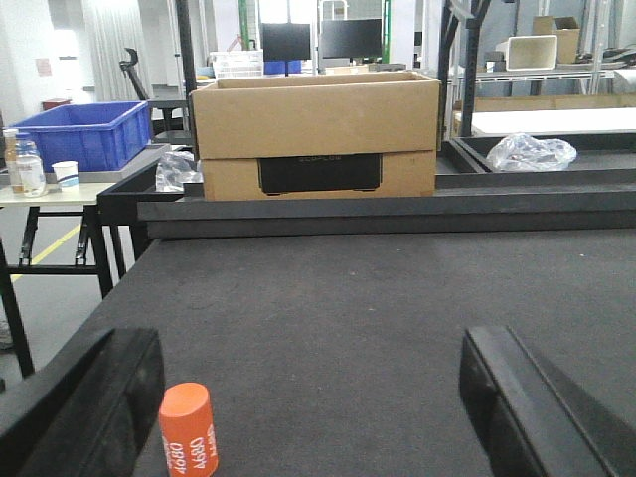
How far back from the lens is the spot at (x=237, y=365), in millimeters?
That's 605mm.
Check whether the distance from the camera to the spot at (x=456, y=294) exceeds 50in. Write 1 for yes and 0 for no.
0
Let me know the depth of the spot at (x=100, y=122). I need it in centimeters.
Somewhere near 185.8cm.
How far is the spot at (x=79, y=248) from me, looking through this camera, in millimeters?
I'd estimate 1507mm.
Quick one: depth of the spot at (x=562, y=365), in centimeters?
That's 57.9cm.
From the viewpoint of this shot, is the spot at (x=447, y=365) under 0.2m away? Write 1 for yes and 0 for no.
0
